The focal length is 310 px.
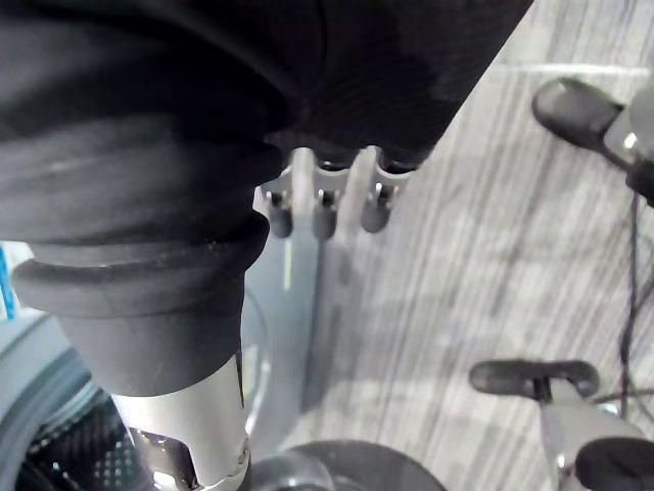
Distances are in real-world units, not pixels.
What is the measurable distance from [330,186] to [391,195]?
31mm

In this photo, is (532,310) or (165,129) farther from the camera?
(532,310)

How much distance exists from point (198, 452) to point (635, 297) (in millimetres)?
664

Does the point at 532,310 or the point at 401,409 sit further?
the point at 401,409

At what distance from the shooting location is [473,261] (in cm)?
58.4

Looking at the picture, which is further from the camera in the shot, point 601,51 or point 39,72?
point 601,51

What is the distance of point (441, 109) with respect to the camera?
0.078 meters

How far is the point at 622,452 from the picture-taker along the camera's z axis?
0.307m

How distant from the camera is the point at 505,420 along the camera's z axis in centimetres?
62.0

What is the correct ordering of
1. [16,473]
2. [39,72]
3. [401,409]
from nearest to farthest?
[39,72] → [16,473] → [401,409]

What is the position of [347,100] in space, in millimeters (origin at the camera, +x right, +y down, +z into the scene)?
(7, -36, 70)

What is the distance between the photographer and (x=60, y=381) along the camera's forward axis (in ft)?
0.995

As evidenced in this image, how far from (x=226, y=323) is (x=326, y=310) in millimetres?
730

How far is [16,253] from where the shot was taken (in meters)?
0.264

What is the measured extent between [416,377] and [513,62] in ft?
2.041

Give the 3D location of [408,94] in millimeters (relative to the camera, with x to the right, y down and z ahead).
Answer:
(20, -37, 70)

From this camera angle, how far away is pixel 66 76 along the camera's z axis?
0.110ft

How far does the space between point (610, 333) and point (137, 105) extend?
0.701m

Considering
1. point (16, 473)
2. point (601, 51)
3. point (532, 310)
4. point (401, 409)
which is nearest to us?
point (16, 473)

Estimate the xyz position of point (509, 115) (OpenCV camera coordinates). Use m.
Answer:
(0.313, -0.236, 0.506)

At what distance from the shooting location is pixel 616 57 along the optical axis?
0.425 meters

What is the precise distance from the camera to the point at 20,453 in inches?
11.15

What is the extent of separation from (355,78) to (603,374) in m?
0.701
